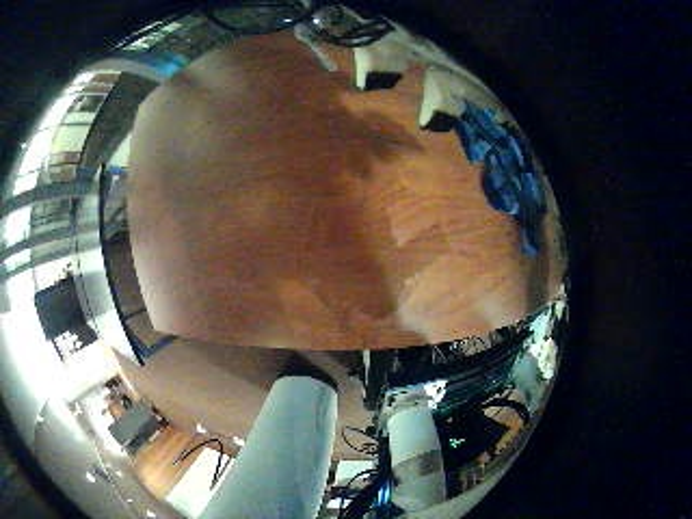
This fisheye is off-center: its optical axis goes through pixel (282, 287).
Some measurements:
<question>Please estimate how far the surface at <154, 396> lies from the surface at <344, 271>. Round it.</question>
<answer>479 centimeters</answer>
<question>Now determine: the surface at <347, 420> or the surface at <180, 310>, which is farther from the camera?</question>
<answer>the surface at <347, 420></answer>
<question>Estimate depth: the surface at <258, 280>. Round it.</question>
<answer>19 centimeters</answer>
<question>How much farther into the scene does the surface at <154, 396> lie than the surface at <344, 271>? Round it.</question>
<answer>257 centimeters</answer>
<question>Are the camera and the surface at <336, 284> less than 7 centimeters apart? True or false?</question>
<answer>false</answer>
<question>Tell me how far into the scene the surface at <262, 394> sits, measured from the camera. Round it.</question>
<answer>134 centimeters</answer>
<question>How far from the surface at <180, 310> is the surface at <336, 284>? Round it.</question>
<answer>24 centimeters</answer>
